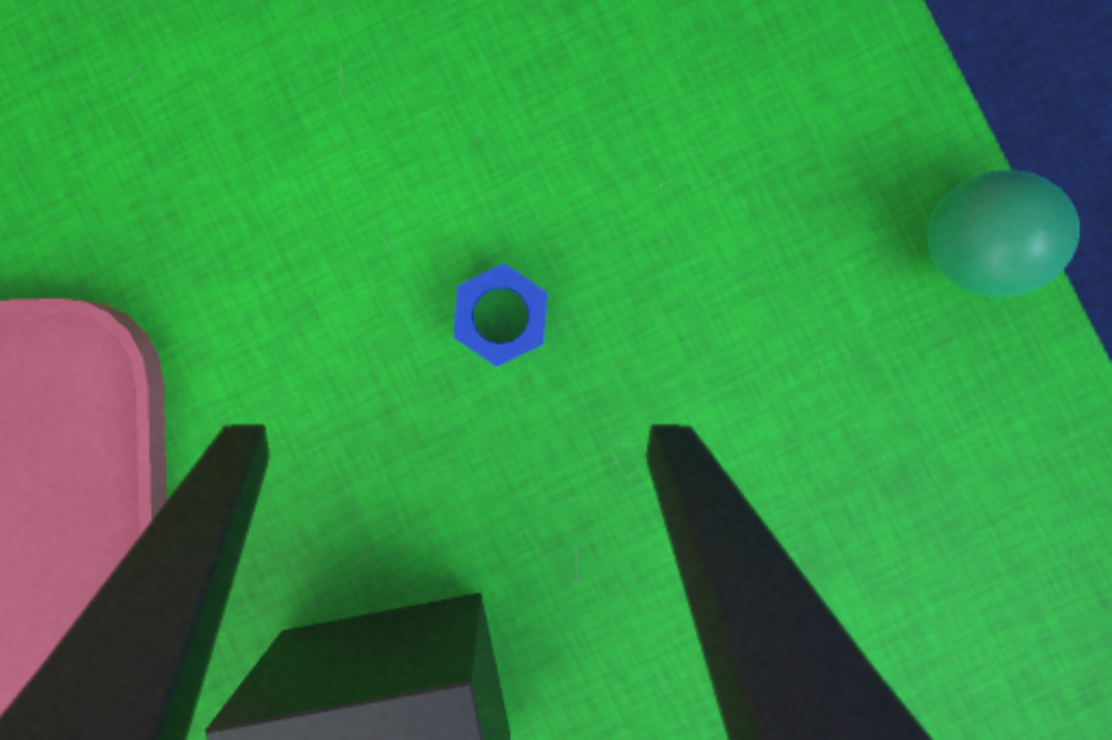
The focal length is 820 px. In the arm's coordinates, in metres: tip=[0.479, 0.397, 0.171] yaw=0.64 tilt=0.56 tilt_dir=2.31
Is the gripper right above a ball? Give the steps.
Ball: pixel (1002, 232)
Spot straight below the gripper: (487, 379)
Error right in the image ≈ 0.164 m
Error up in the image ≈ 0.049 m
Image right, in the arm's axes = (cos(yaw), sin(yaw)) = (cos(0.64), sin(0.64)) = (0.802, 0.597)
Image up, in the arm's axes = (-sin(yaw), cos(yaw)) = (-0.597, 0.802)
Move = error right × image right + error up × image up = 0.164 × (0.802, 0.597) + 0.049 × (-0.597, 0.802) = (0.102, 0.137) m
Target = tip + move = (0.479, 0.397) + (0.102, 0.137) = (0.581, 0.534) m
Length of the move = √(0.102² + 0.137²) = 0.171 m
Lined up (within 0.02 m)? 0.171 ≥ 0.02, so no
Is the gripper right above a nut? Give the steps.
Nut: pixel (490, 282)
Spot straight below the gripper: (487, 379)
Error right in the image ≈ 0.001 m
Error up in the image ≈ 0.035 m
Image right, in the arm's axes = (cos(yaw), sin(yaw)) = (cos(0.64), sin(0.64)) = (0.802, 0.597)
Image up, in the arm's axes = (-sin(yaw), cos(yaw)) = (-0.597, 0.802)
Move = error right × image right + error up × image up = 0.001 × (0.802, 0.597) + 0.035 × (-0.597, 0.802) = (-0.020, 0.029) m
Target = tip + move = (0.479, 0.397) + (-0.020, 0.029) = (0.459, 0.426) m
Length of the move = √((-0.020)² + 0.029²) = 0.035 m
Lined up (within 0.02 m)? 0.035 ≥ 0.02, so no
